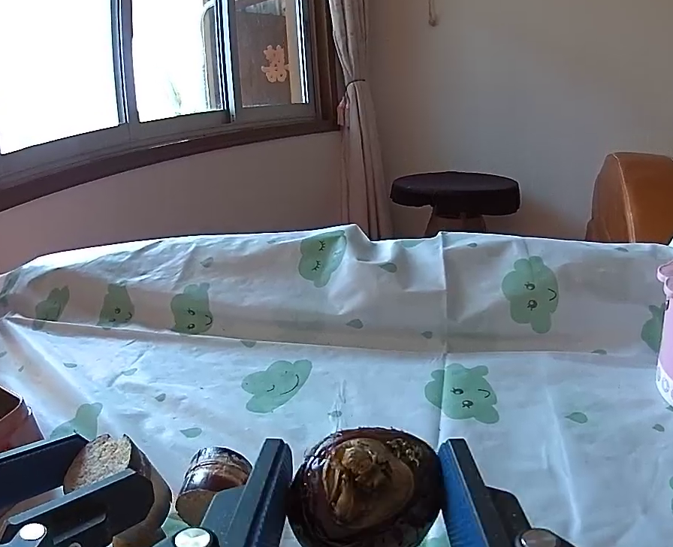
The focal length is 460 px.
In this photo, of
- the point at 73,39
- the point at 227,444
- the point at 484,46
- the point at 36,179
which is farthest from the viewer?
the point at 484,46

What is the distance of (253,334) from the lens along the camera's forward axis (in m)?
0.374

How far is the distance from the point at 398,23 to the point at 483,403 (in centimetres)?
253.7

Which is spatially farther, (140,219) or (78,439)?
(140,219)

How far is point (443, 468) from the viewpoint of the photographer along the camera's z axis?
0.104 m

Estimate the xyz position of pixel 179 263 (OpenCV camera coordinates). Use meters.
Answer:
(-0.151, -0.012, 0.426)

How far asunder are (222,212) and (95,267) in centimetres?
135.0

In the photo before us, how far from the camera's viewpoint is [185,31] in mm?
1616

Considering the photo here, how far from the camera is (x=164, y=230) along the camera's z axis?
60.52 inches

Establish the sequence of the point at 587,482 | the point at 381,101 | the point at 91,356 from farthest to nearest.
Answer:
the point at 381,101
the point at 91,356
the point at 587,482

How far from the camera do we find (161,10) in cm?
148.6

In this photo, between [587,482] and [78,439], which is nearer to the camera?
[78,439]

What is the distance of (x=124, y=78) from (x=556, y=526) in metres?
1.662

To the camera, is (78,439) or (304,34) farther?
(304,34)

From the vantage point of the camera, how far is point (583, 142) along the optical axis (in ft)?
6.602

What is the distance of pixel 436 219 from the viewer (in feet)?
6.829

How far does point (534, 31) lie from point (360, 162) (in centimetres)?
115.6

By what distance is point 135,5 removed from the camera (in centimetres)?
137.4

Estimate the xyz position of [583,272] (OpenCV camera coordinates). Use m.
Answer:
(0.194, -0.005, 0.328)

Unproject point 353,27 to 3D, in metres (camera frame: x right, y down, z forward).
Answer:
(0.070, -1.256, 2.107)

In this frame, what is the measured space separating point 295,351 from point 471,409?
14.5cm

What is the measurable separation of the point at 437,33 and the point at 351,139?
2.534 ft

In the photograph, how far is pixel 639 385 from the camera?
0.259 meters
